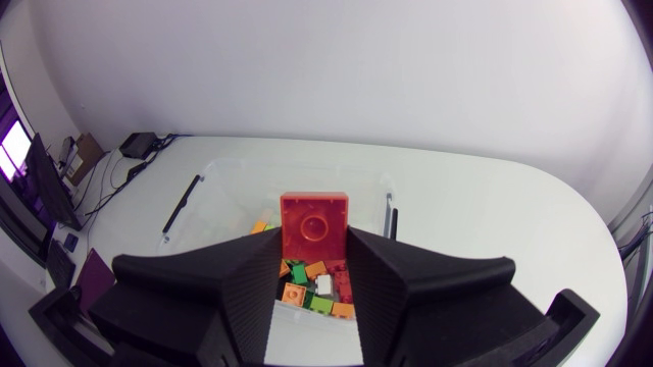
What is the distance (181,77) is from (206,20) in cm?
23.1

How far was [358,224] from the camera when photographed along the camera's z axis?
1.138ft

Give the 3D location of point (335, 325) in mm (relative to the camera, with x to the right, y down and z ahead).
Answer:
(28, 240, 304)

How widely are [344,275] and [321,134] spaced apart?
0.380m

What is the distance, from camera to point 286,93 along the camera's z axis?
0.540 meters

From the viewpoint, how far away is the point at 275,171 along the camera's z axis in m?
0.322

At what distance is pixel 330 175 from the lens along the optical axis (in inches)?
11.73

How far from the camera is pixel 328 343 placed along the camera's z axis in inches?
11.24

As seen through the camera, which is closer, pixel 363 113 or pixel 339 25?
pixel 339 25

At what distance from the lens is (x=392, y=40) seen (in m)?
0.372

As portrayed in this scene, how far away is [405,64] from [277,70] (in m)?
0.286

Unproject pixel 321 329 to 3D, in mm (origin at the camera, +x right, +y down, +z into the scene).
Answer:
(7, 247, 302)

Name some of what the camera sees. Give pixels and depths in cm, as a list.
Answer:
- red brick (313, 229): 10.8 cm

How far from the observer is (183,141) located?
77.1 cm

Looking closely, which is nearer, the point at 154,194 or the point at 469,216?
the point at 469,216

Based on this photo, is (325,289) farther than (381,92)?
No

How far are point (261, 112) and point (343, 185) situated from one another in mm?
403

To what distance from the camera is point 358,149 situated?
56.4cm
